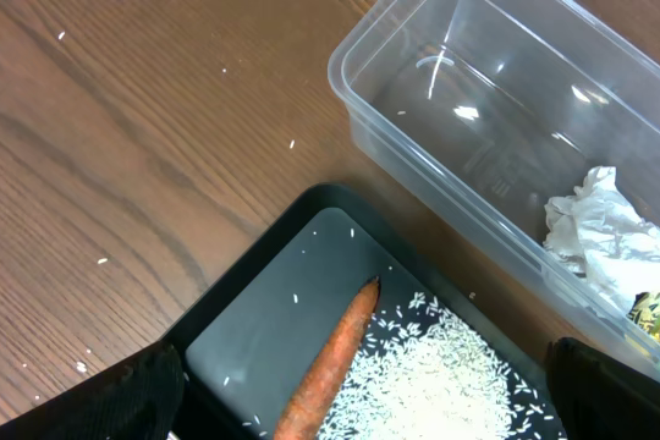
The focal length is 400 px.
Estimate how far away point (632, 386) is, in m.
0.069
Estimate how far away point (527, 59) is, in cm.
27.9
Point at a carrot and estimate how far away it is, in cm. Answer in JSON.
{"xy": [313, 397], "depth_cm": 26.3}
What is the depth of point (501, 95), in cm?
32.2
